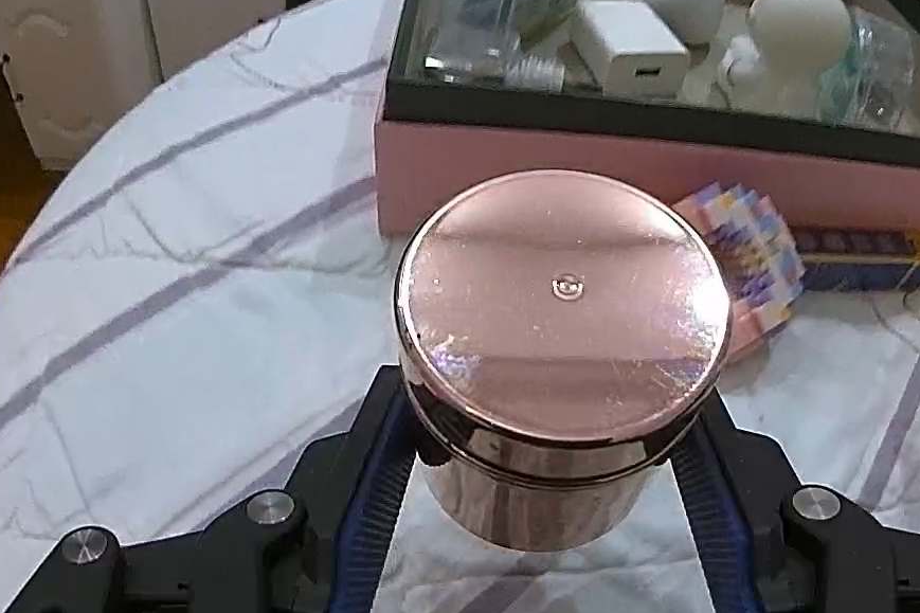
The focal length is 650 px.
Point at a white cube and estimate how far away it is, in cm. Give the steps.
Location: (630, 49)
Edges: (575, 48), (685, 48)
Size in pixels = 685 − 575 = 110 px
True size ≈ 5.0 cm
Depth = focal length × true size / size in pixels = 650 × 5.0 / 110 = 29.5 cm
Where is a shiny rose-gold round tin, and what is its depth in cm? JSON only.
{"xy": [564, 317], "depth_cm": 8.2}
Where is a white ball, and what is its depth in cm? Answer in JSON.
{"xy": [800, 24], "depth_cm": 25.0}
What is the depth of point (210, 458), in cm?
14.5
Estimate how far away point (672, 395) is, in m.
0.076
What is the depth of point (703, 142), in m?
0.195
